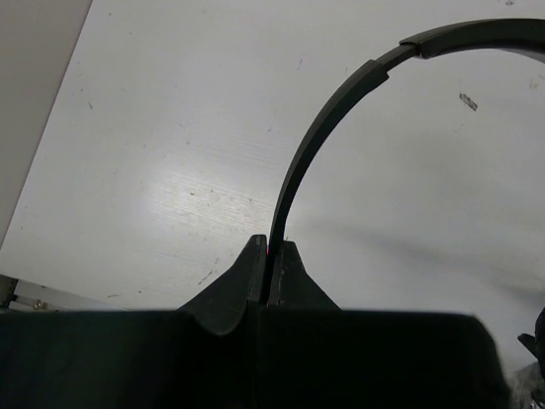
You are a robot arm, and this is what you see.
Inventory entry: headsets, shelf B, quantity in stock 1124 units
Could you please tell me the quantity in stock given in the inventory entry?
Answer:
1124 units
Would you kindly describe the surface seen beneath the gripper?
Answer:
It is a flat white surface with some scuffs and small marks.
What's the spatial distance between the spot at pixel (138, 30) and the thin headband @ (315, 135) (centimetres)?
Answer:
51.6 cm.
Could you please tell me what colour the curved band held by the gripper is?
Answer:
The curved band is black.
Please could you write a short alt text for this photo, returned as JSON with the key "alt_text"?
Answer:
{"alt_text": "A dark gripper holding a curved black headband above a scuffed white surface"}
